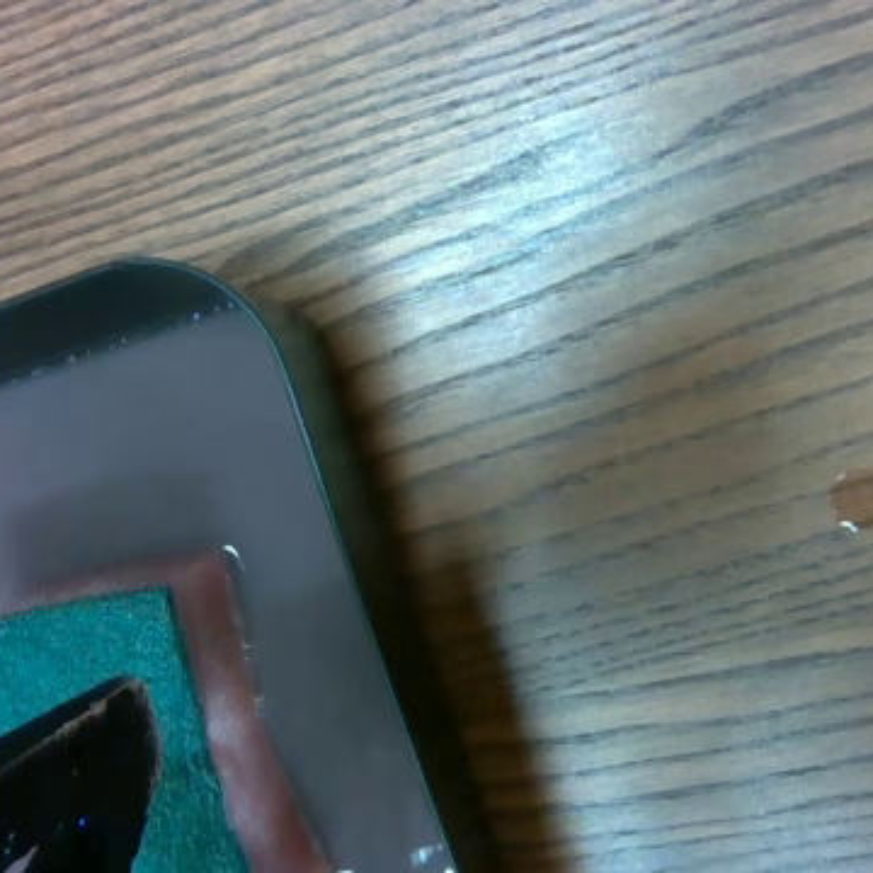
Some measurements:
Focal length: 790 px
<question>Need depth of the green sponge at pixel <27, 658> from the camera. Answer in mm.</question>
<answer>approximately 176 mm</answer>
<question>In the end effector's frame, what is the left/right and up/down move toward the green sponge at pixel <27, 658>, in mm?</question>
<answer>left 114 mm, down 48 mm</answer>
